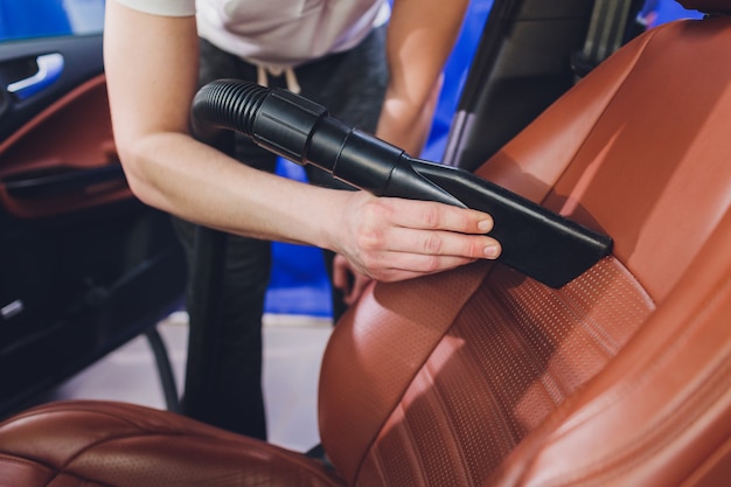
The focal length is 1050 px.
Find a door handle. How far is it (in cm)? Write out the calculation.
Pixel: (40, 76)
Edges: (15, 95), (62, 57)
Apparent span = √((62 - 15)² + (95 - 57)²) = 60 px
Real span ≈ 9.0 cm
Distance = focal length · real span / apparent span = 1050 · 9.0 / 60 = 157.5 cm
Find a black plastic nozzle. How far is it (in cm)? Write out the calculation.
Pixel: (398, 174)
Edges: (202, 90), (598, 258)
Apparent span = √((598 - 202)² + (258 - 90)²) = 430 px
Real span ≈ 42.6 cm
Distance = focal length · real span / apparent span = 1050 · 42.6 / 430 = 104.0 cm
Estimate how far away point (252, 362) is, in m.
1.645
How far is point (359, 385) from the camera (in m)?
1.190
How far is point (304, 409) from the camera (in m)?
2.047
